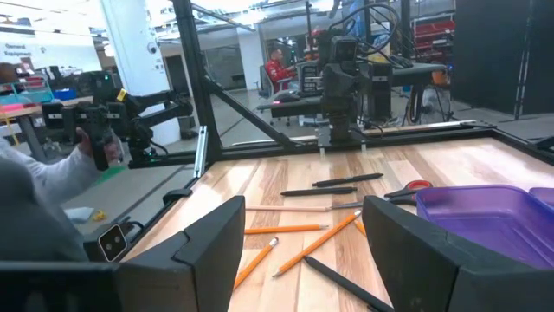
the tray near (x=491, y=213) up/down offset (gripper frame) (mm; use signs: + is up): -155
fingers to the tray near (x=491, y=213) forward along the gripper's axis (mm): 244
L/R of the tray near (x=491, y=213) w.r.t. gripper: right
